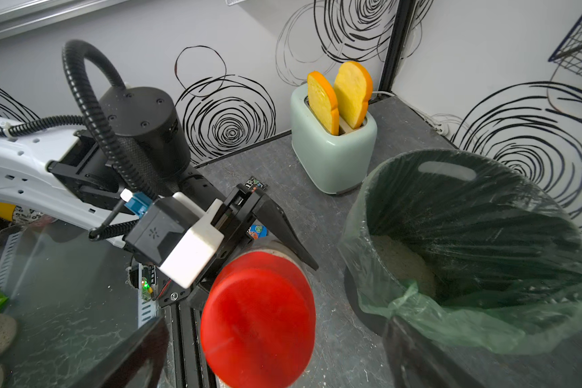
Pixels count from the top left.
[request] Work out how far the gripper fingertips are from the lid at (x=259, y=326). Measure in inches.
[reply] 0.5
